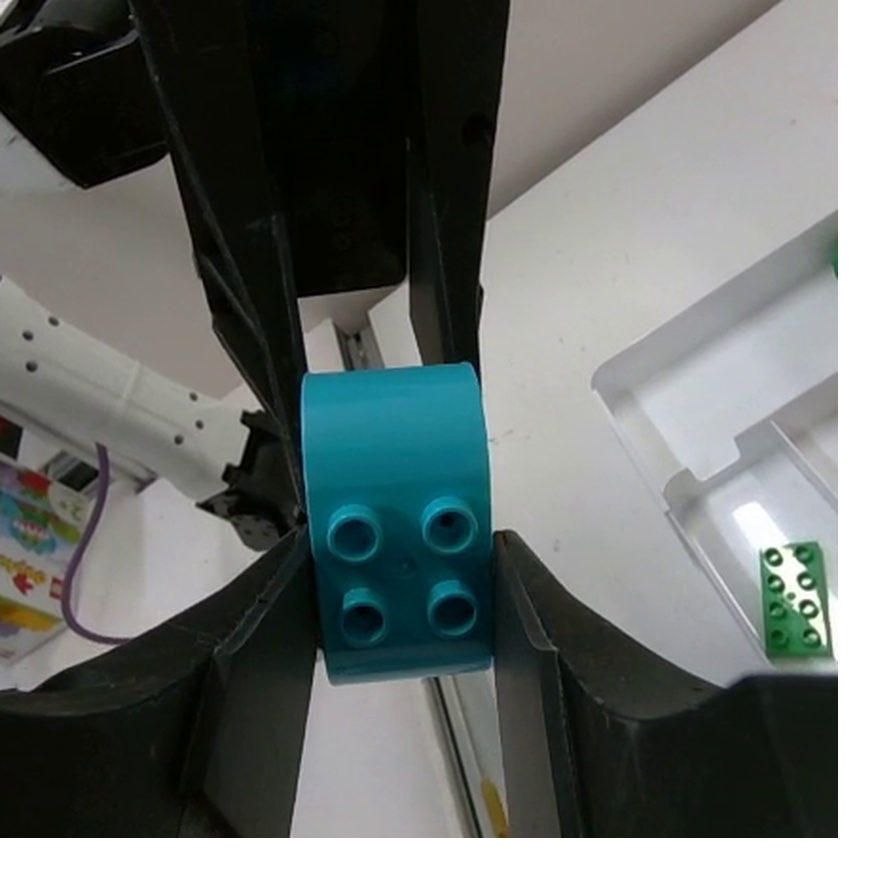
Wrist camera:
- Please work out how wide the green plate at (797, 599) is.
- 3.3 cm
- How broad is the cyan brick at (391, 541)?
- 3.1 cm
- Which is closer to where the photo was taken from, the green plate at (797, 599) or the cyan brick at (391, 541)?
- The cyan brick
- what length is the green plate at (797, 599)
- 6.8 cm
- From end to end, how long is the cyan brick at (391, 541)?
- 5.7 cm
